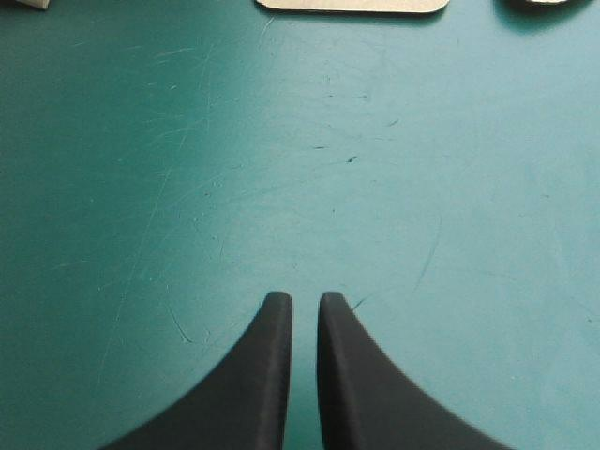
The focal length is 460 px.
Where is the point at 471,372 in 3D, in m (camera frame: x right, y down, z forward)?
(0.077, 0.076, 0.210)

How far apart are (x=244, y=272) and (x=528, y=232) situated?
14.4 centimetres

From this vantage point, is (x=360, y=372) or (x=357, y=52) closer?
(x=360, y=372)

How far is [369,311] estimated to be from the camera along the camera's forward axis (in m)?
0.220

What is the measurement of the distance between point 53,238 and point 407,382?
0.206 metres

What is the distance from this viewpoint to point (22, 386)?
20.5cm

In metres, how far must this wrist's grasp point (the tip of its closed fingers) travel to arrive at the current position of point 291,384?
0.097

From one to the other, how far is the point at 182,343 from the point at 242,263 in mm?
45

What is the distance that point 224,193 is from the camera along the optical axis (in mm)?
241

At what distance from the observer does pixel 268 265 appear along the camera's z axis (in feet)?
0.746

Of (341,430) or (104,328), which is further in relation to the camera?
(104,328)

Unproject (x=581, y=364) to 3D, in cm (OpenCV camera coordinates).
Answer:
(12.8, 7.3, 21.2)

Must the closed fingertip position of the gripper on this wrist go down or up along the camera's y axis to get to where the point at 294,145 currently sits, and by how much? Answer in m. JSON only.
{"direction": "up", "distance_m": 0.064}

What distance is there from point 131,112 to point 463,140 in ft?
0.603

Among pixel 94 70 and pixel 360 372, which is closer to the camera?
pixel 360 372

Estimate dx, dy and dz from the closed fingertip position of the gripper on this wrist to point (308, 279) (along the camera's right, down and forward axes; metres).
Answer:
(0.003, 0.005, 0.102)

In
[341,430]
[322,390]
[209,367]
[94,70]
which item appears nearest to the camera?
[341,430]

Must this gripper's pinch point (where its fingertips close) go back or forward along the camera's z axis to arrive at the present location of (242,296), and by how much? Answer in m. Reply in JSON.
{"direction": "forward", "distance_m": 0.099}

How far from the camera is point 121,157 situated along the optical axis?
9.77 inches

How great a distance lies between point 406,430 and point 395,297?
0.533 feet

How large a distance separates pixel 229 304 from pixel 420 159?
12.6 cm

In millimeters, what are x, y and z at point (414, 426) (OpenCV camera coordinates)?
(16, 31, 65)

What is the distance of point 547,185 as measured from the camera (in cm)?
24.6

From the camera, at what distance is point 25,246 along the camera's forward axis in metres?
0.229

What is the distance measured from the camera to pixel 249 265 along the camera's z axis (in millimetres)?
227

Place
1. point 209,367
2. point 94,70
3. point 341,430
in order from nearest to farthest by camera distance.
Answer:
point 341,430, point 209,367, point 94,70

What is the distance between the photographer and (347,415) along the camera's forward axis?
0.068 meters
